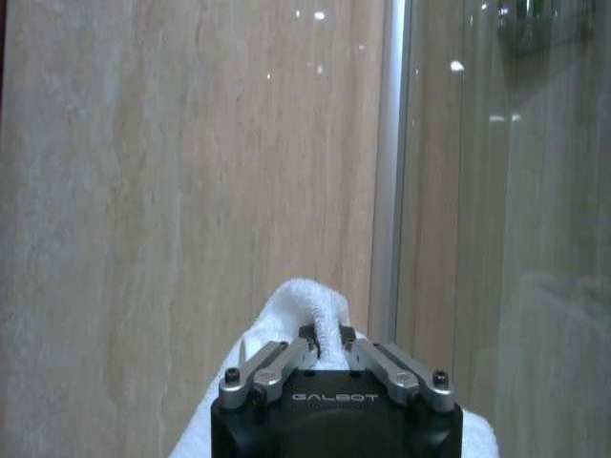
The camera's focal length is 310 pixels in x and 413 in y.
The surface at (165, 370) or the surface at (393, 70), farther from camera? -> The surface at (393, 70)
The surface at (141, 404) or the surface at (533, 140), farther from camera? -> The surface at (533, 140)
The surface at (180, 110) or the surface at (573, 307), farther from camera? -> The surface at (573, 307)
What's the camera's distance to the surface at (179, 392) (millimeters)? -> 325mm
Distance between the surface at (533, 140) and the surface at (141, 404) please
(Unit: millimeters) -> 525mm
